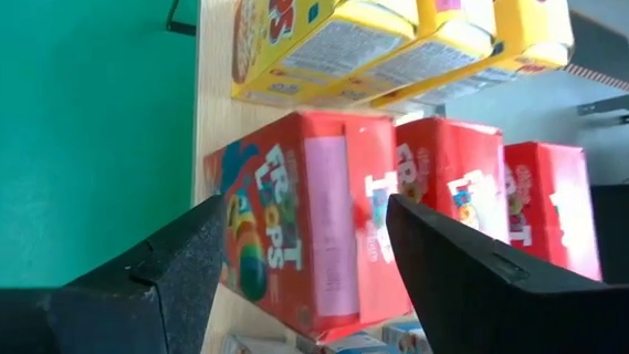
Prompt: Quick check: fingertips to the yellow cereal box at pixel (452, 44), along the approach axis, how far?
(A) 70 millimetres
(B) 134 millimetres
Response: A

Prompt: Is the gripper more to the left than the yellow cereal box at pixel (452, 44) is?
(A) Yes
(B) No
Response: A

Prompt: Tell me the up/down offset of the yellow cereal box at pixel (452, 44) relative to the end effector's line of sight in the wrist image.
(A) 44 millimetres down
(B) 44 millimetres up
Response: B

